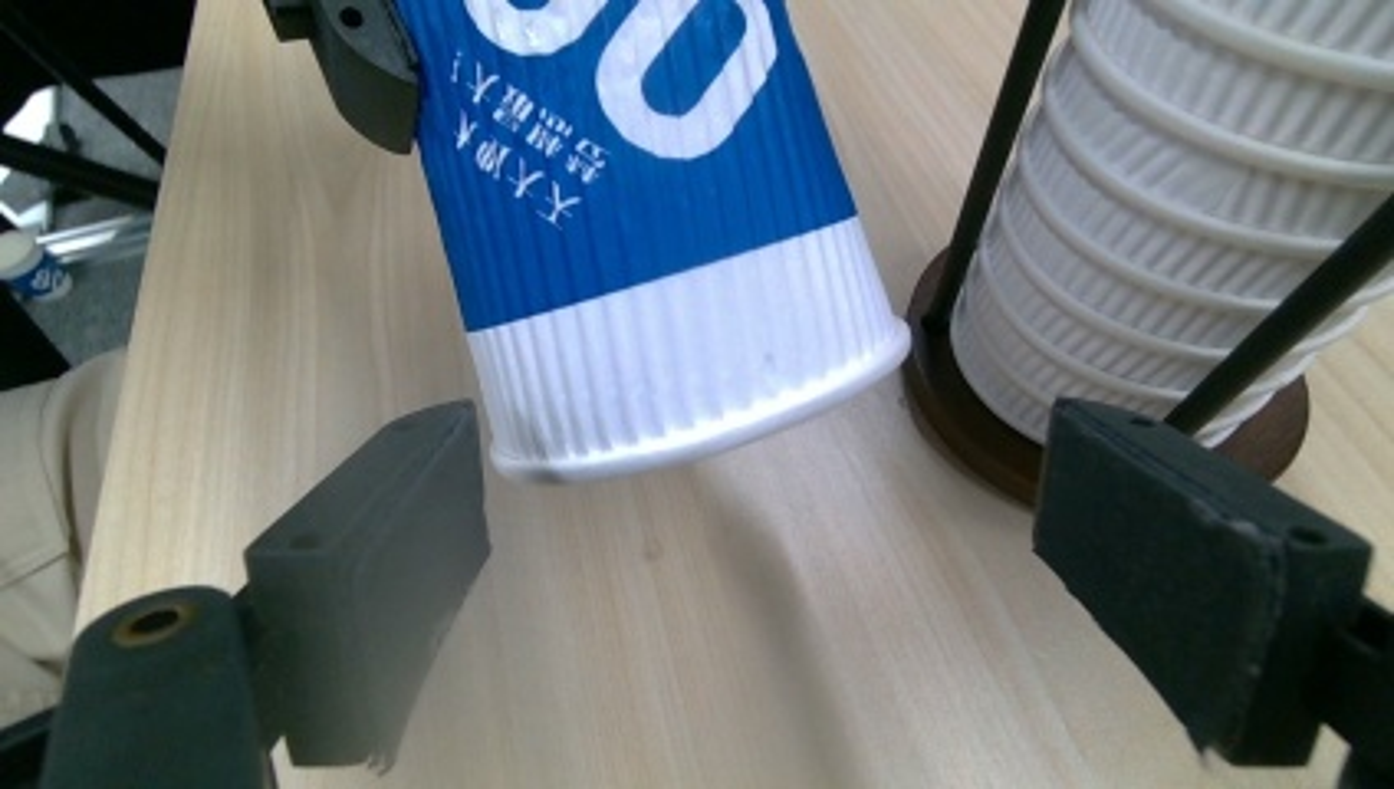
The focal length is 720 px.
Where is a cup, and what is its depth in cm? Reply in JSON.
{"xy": [675, 304], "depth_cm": 9.3}
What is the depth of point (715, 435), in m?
0.093
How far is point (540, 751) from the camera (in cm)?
16.4
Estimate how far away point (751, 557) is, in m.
0.188
